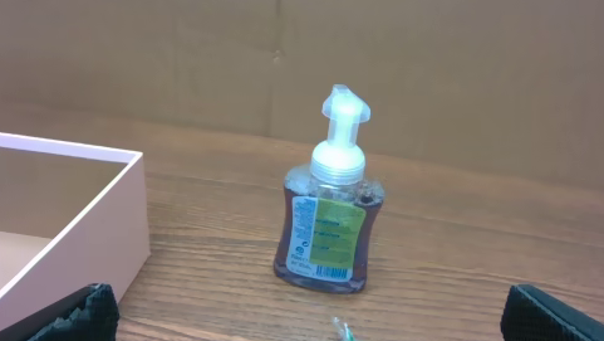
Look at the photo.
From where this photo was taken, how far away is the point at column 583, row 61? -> Estimated at 54 centimetres.
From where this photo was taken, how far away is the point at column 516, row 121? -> Estimated at 58 centimetres.
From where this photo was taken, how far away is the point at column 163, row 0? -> Estimated at 56 centimetres.
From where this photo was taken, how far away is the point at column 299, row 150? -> Estimated at 61 centimetres.
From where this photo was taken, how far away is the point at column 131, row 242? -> Estimated at 32 centimetres.
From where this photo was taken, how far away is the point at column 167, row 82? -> Estimated at 62 centimetres.
